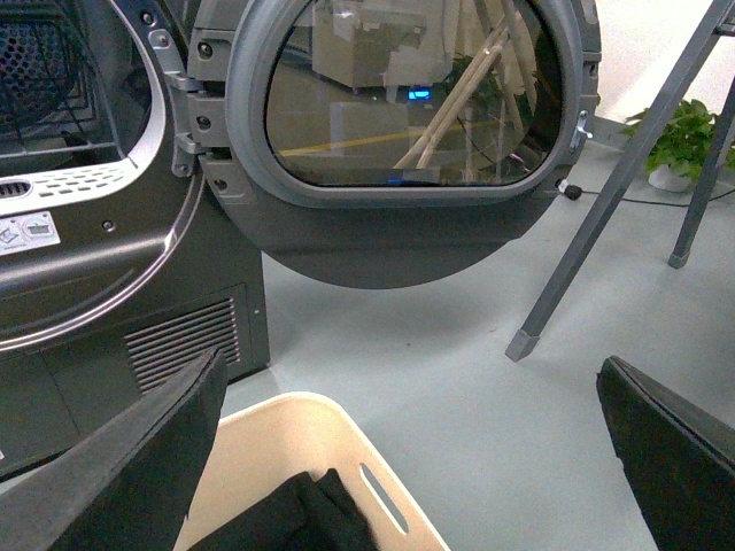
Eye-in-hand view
### How far is the beige hamper from the end effector fingertips?
Approx. 394 mm.

### Determine whether the dark garment near <310, 515> is within 750 mm of the end-effector fingertips. (yes/no)
Yes.

